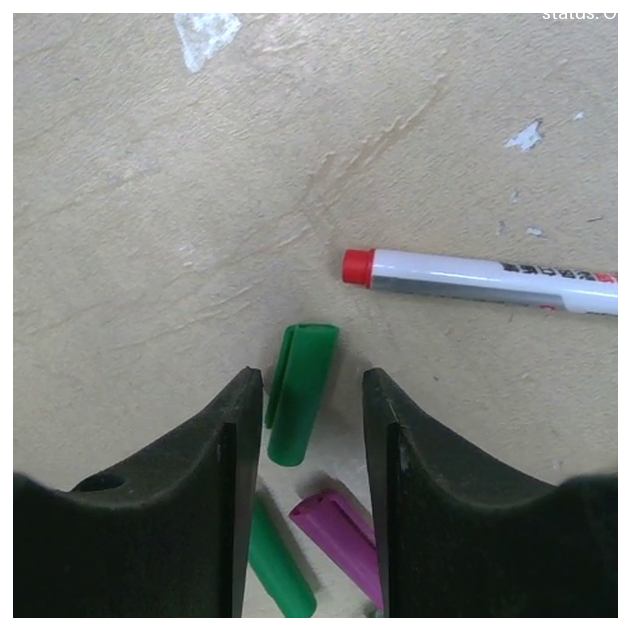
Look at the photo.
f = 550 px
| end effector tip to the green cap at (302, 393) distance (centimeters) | 0.5 |
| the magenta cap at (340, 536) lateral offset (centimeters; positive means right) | 0.8 |
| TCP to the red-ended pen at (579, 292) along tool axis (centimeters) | 0.7 |
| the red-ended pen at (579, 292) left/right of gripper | right |
